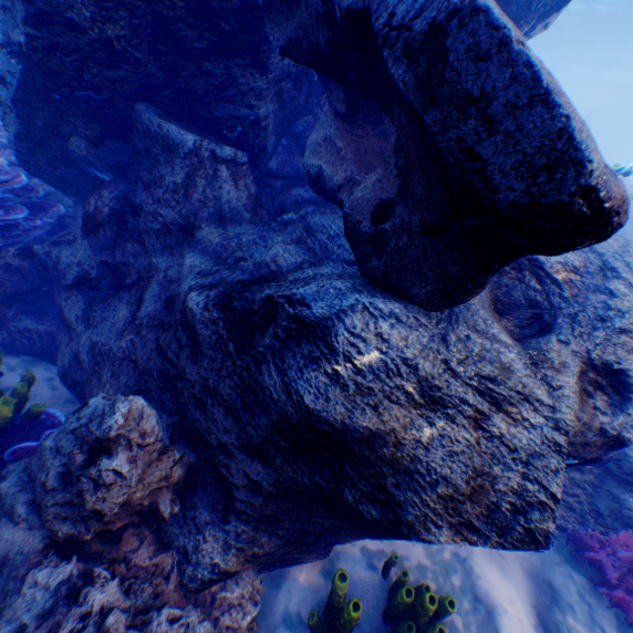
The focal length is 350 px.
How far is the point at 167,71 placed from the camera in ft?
10.9

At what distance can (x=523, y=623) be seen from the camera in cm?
346

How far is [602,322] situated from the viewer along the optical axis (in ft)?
8.88

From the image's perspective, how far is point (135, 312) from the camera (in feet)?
12.0

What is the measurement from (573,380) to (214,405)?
2.60 metres

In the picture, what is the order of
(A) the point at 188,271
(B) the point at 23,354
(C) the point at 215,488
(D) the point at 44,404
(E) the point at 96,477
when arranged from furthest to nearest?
(B) the point at 23,354 > (D) the point at 44,404 > (A) the point at 188,271 > (C) the point at 215,488 > (E) the point at 96,477

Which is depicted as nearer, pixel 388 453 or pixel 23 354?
pixel 388 453

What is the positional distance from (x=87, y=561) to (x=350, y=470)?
1.78m

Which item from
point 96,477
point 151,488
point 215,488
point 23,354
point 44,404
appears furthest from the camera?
point 23,354

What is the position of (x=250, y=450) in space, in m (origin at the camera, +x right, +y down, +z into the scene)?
(-0.47, 0.96, 2.59)

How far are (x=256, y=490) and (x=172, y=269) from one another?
2.26 metres

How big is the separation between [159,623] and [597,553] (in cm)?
434

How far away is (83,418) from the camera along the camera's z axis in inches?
98.8

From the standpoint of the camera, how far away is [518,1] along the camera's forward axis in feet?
15.1

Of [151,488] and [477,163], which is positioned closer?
[477,163]

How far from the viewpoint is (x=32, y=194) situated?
497cm

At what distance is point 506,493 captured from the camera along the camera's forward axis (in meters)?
2.15

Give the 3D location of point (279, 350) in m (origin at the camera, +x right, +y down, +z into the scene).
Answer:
(-0.24, 0.22, 2.34)

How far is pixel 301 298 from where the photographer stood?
230 centimetres

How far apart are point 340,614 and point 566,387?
8.08ft

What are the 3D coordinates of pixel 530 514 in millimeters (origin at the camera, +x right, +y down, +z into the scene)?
(1335, 1225, 2179)

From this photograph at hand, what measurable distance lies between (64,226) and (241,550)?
17.8ft

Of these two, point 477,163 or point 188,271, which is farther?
point 188,271
